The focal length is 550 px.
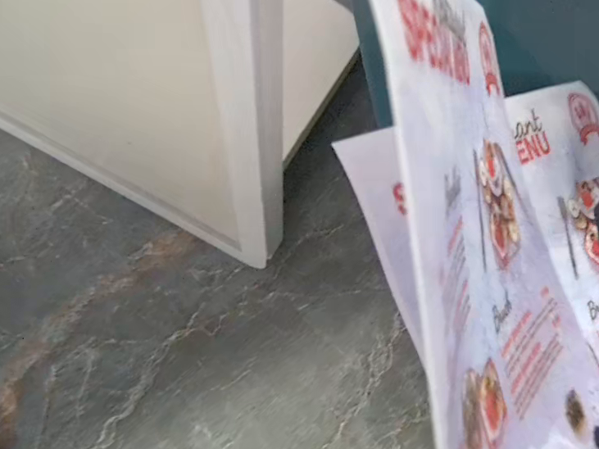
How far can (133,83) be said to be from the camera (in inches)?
6.13

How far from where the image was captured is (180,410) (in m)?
0.229

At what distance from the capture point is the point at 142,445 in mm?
229

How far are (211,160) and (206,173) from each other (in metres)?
0.010

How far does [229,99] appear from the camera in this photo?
133mm

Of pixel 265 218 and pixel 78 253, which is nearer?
pixel 265 218

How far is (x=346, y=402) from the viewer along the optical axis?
8.74 inches

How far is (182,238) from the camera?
0.787ft

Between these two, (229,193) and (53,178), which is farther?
(53,178)

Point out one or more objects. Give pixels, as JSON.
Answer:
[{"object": "red SPECIAL MENU sheet", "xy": [474, 264]}]

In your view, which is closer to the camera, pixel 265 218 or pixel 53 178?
pixel 265 218

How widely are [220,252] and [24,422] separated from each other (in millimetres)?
87

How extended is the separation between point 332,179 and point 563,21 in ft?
0.422

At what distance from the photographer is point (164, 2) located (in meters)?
0.118

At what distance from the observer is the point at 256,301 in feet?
0.762

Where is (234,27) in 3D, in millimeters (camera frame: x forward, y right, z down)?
(110, -11, -35)

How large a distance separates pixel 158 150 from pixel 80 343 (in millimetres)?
91

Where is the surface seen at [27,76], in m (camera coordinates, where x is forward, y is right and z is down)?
(0.194, -0.077, -0.042)
